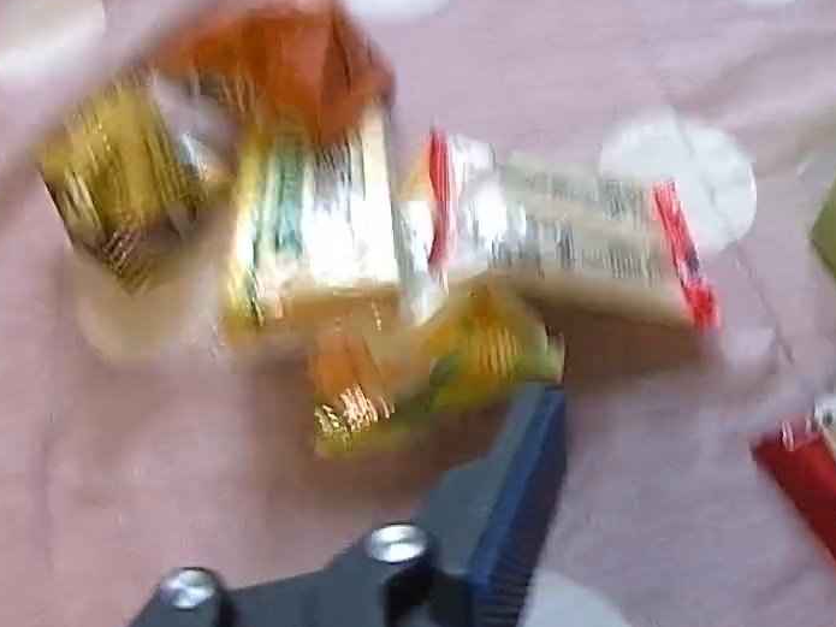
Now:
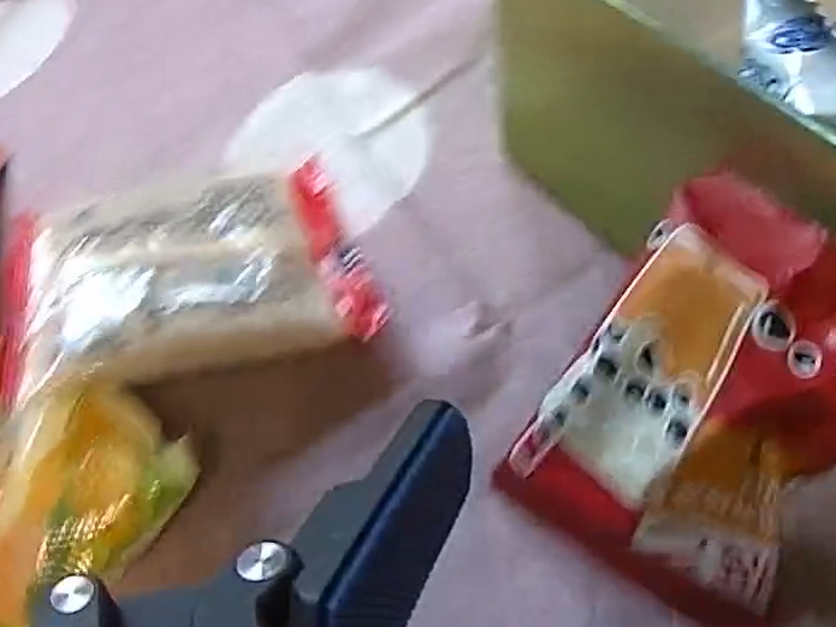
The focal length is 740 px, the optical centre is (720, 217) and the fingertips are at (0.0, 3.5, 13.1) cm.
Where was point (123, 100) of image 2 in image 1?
[501, 71]
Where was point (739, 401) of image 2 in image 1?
out of view
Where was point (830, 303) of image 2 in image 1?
out of view
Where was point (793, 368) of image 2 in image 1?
out of view
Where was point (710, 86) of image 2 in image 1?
out of view
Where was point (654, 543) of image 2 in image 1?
out of view
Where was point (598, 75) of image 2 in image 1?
out of view
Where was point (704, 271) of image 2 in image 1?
out of view
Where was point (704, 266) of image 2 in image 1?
out of view
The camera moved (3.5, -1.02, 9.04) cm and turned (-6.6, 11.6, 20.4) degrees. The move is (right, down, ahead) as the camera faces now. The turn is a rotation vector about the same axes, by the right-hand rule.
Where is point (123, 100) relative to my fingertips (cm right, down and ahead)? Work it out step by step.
Same point in image 1: (501, 71)
Lens distortion: too large to triangulate
Depth by eye ≈ 19.9 cm
Right of the camera ≈ -21.5 cm
Down from the camera ≈ -4.2 cm
Offset = (right, down, depth) - fingertips = (-21.5, -4.2, 19.9) - (0.0, 3.5, 13.1) = (-21.5, -7.7, 6.8) cm
Would closing now pinch that exact spot? no
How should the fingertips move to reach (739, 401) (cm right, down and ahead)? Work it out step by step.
Same point in image 1: out of view, so can't triangulate
Depth by eye ≈ 12.6 cm
Right of the camera = (x - centre x) × depth / focal length = (739 - 720) × 12.6 / 740 = 0.3 cm
Down from the camera = (y - centre y) × depth / focal length = (401 - 217) × 12.6 / 740 = 3.1 cm
Offset = (right, down, depth) - fingertips = (0.3, 3.1, 12.6) - (0.0, 3.5, 13.1) = (0.3, -0.4, -0.5) cm
Would closing now pinch that exact spot? yes
